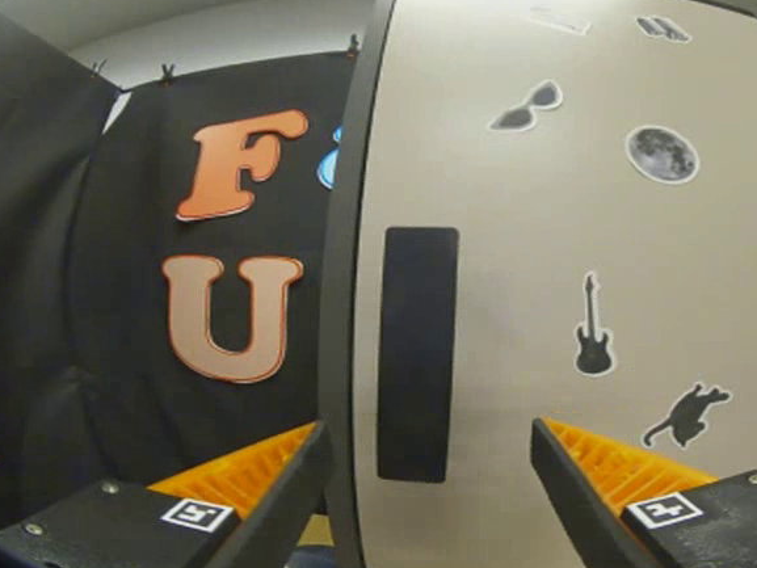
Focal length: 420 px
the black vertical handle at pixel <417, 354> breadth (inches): 1.5
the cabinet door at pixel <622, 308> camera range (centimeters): 20.2
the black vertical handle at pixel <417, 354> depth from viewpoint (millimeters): 205
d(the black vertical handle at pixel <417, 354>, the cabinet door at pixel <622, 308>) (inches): 4.3
